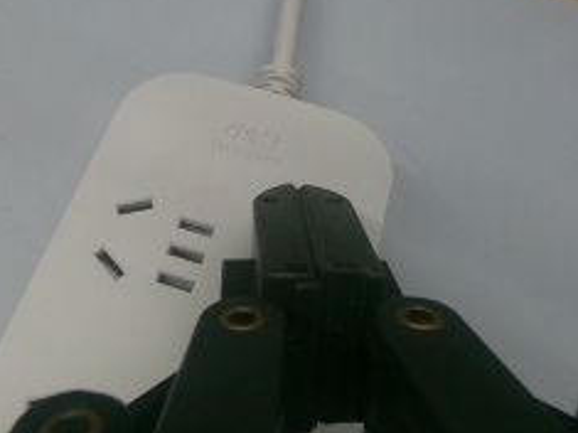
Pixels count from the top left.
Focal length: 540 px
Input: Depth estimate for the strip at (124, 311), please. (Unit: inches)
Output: 4.1 in
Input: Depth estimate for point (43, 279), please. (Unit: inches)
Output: 4.1 in
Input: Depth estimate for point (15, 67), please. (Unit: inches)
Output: 6.4 in
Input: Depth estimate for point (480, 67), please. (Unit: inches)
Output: 7.2 in
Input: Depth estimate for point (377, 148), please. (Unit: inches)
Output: 5.0 in
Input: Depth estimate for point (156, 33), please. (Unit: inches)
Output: 6.8 in
